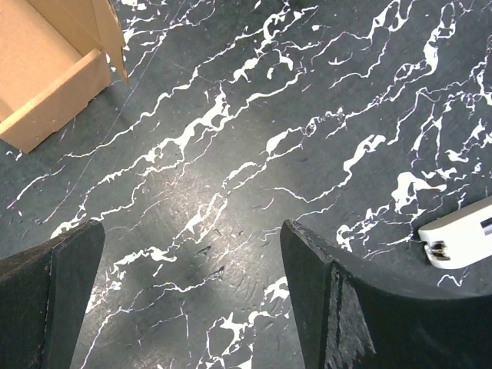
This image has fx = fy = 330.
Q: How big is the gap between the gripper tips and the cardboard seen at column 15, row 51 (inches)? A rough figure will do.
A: 9
